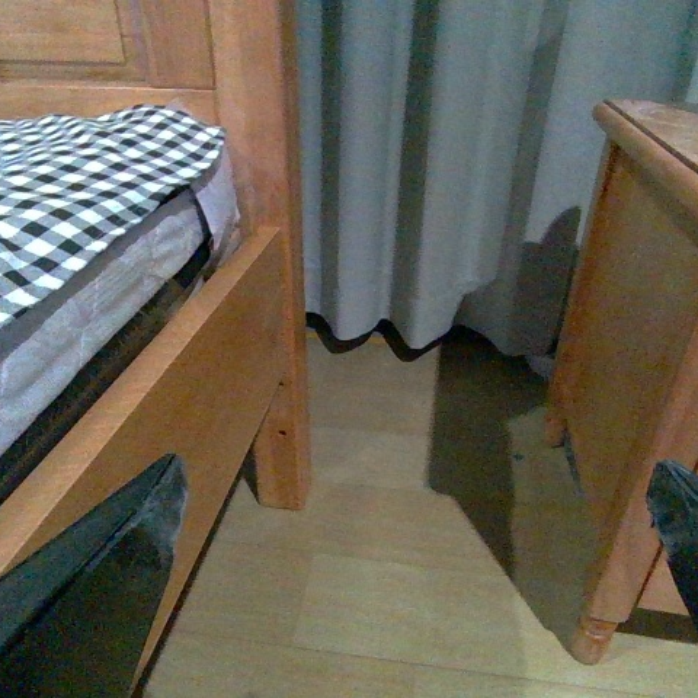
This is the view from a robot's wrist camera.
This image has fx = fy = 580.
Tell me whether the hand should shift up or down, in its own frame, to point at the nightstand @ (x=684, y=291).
It's down in the gripper's frame.

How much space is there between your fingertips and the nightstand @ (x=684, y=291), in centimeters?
Estimated at 39 cm.

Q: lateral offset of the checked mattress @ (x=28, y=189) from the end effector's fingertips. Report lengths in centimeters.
Best guess: 19 cm left.

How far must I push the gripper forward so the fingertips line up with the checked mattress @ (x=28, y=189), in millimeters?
247 mm or so.

